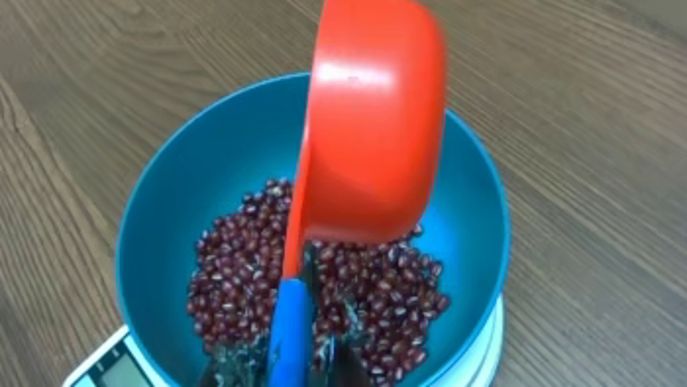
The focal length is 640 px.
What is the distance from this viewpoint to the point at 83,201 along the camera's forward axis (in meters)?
0.417

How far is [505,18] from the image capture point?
46.1cm

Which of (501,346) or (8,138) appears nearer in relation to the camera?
(501,346)

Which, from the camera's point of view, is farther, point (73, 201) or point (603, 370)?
point (73, 201)

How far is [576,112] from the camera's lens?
410 mm

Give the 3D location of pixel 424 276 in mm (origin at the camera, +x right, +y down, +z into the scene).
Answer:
(39, 39, 314)

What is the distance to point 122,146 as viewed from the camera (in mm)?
438

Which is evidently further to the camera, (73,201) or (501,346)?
(73,201)

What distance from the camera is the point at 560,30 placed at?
1.475 feet

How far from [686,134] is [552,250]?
11.7 cm

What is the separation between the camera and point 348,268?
12.25 inches

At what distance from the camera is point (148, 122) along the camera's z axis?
17.57 inches

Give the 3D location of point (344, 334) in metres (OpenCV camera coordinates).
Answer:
(0.000, 0.063, 0.294)

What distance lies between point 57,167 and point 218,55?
5.58 inches

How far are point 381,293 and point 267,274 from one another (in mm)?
55

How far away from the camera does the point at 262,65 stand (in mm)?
464

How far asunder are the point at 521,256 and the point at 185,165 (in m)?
0.190

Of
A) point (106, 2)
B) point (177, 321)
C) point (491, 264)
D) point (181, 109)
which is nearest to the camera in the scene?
point (491, 264)

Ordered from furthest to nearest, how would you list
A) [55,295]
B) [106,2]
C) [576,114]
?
[106,2]
[576,114]
[55,295]

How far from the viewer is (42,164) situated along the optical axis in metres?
0.438

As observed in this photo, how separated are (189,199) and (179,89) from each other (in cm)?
16.6

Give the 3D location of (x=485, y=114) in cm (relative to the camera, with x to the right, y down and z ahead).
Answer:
(9.2, -5.2, 41.8)

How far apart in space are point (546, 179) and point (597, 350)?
10.3 centimetres
